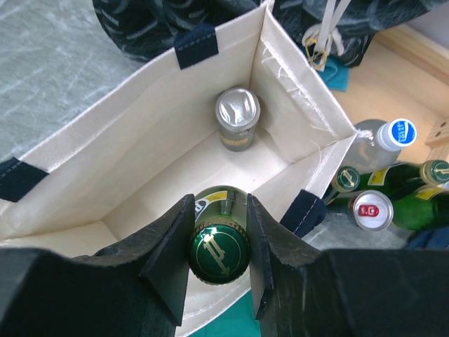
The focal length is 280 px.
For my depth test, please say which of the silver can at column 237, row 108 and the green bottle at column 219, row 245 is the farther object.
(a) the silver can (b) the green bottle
a
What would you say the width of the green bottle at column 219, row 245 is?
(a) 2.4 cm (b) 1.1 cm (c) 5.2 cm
a
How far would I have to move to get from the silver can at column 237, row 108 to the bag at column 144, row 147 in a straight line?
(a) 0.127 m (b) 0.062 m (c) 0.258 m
a
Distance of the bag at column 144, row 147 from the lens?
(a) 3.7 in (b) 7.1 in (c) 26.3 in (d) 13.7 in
d
